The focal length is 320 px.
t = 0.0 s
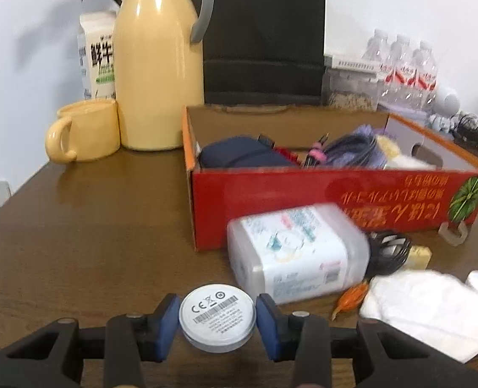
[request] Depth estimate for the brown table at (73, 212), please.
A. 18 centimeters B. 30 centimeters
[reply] B.
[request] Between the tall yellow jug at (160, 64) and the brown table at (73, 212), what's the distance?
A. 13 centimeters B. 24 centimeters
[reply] B.
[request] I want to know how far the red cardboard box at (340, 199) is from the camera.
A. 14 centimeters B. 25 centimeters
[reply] B.
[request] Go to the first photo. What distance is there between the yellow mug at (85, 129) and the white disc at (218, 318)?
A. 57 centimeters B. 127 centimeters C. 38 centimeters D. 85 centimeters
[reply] C.
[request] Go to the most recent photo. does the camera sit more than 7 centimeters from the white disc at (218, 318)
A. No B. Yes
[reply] B.
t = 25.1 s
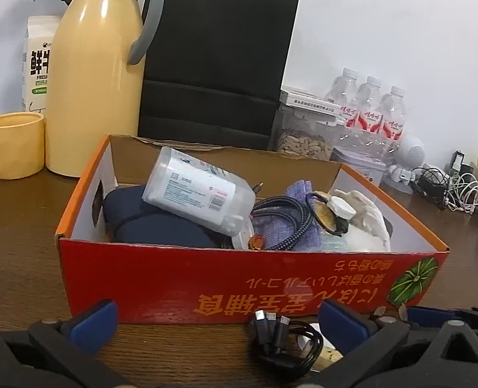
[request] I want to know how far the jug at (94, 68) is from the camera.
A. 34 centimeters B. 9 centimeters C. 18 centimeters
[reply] A.
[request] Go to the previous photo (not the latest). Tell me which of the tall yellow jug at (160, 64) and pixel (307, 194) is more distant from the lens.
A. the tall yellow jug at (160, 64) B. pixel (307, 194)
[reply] A.
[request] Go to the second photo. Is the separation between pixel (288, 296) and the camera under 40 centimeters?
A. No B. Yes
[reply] B.
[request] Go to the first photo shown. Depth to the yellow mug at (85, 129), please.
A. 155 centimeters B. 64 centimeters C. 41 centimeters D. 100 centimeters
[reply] C.
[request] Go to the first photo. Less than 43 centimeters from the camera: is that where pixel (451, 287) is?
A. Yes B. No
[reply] A.
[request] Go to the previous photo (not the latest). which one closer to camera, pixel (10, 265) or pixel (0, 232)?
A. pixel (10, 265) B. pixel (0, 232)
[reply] A.
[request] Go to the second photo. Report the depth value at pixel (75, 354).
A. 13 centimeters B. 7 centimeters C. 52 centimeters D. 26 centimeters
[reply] B.
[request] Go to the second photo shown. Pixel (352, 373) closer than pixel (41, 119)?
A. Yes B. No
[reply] A.
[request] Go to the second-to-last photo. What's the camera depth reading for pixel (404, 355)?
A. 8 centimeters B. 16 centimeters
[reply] A.
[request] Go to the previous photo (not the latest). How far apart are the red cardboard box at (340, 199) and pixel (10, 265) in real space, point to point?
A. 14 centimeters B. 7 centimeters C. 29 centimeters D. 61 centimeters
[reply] C.
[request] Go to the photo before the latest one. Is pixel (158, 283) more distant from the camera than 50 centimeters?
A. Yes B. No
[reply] B.
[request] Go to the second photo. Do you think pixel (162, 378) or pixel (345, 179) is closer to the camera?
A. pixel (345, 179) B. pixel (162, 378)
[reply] B.
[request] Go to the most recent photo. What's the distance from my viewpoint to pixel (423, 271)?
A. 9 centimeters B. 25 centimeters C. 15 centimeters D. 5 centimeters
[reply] B.
